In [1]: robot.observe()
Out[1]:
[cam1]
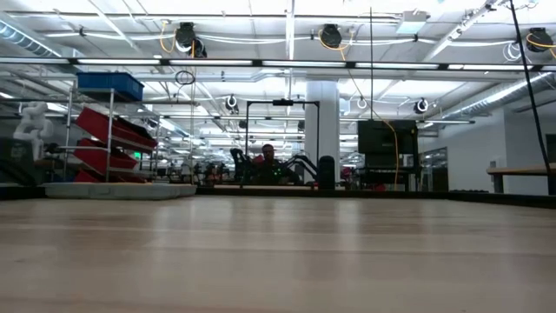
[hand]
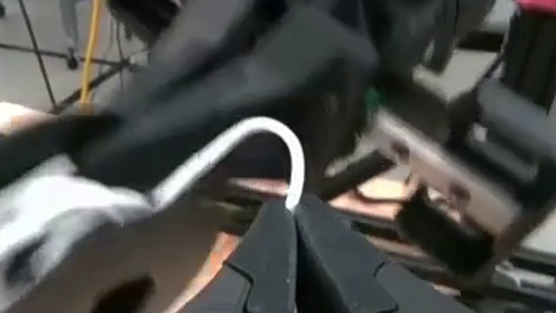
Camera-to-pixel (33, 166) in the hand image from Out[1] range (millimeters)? approx. 111 millimeters
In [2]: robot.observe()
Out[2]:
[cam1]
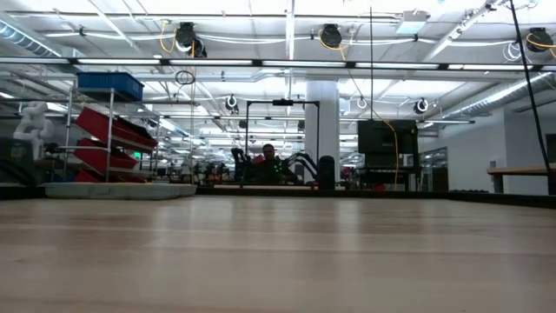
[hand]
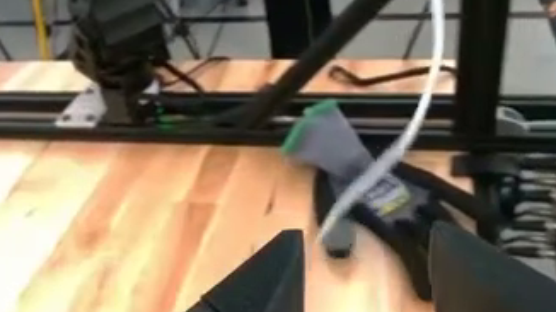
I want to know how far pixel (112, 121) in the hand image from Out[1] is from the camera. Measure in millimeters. approx. 122 millimeters
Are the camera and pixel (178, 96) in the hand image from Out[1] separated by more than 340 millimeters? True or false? false
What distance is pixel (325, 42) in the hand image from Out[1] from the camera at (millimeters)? approx. 156 millimeters
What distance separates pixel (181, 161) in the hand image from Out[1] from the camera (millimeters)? approx. 135 millimeters
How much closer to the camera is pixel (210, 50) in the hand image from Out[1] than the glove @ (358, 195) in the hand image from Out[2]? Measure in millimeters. 327 millimeters
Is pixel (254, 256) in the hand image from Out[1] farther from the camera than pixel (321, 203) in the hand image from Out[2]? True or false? false
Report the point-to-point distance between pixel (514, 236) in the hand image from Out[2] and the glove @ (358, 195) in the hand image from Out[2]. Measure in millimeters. approx. 217 millimeters
